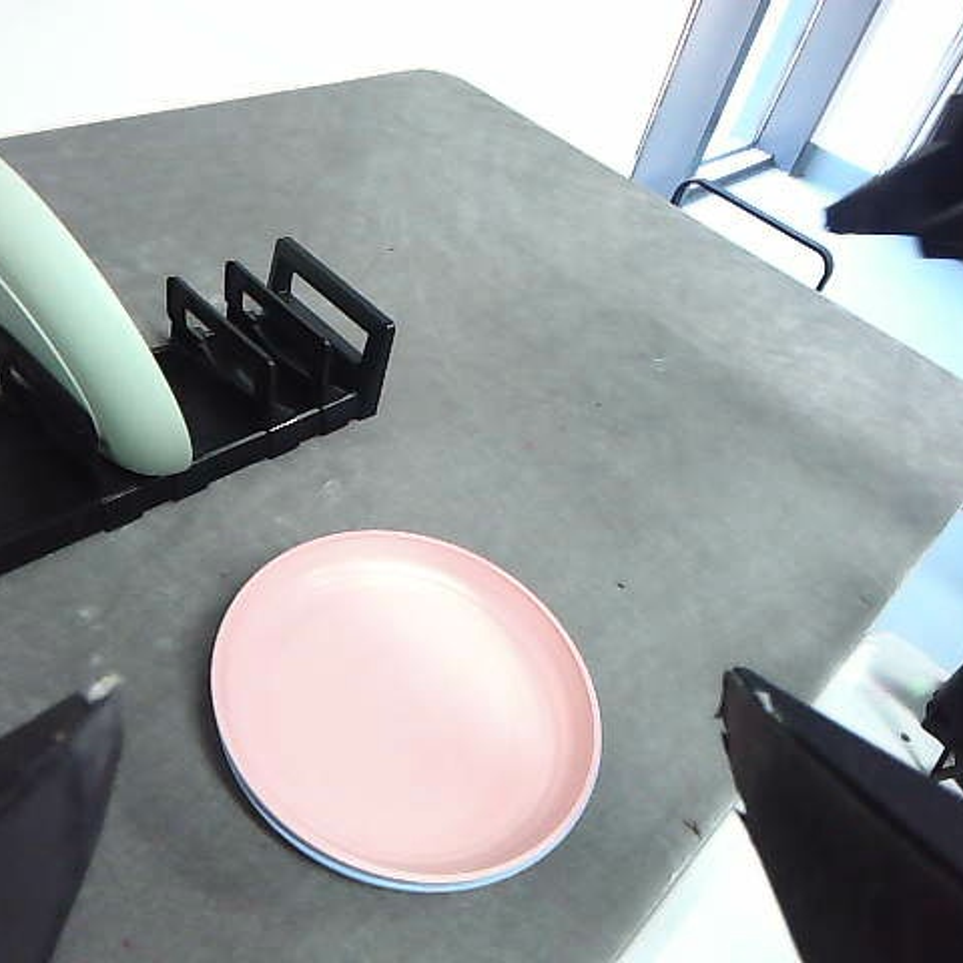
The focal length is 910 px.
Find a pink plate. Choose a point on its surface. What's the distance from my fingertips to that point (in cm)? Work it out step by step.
Where the fingertips would meet: at (432, 702), depth ~ 12.3 cm
Pink plate: at (406, 713), depth ~ 48.1 cm
Forward = object depth - fingertip depth = 48.1 - 12.3 = 35.8 cm
Right of the fingertips ~ -1.1 cm
Down from the fingertips ~ 9.2 cm
Straight-line distance = sqrt(forward**2 + right**2 + down**2) = sqrt(35.8**2 + (-1.1)**2 + 9.2**2) = 37.0 cm
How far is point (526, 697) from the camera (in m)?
0.500
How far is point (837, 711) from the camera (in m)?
0.557
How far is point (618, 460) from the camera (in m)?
0.688
